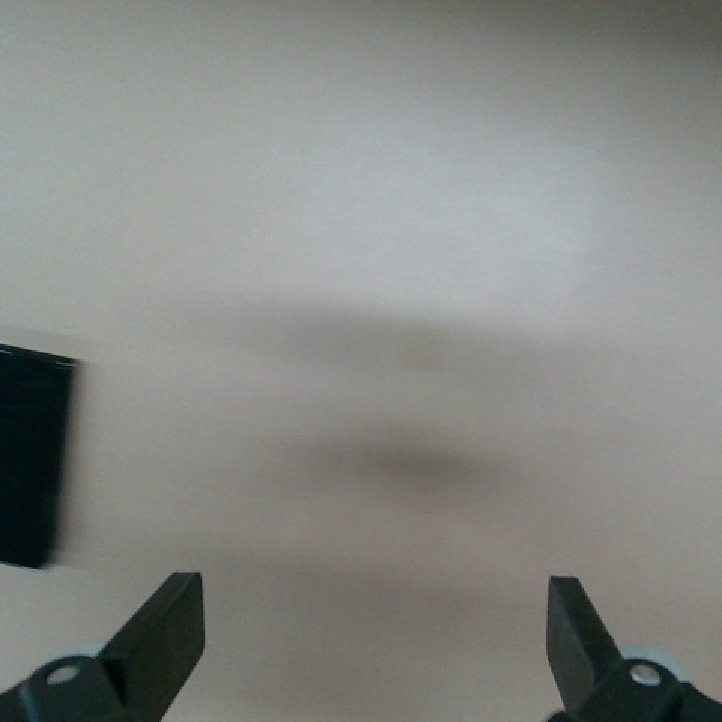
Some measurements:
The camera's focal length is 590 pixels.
Input: How far should you strafe to line up with the black phone at (20, 391)? Roughly is fine.
Output: 27 centimeters to the left, more or less.
Input: I'd like the distance from the camera to the black phone at (20, 391). Roughly is fine.
Output: 41 centimeters, roughly.
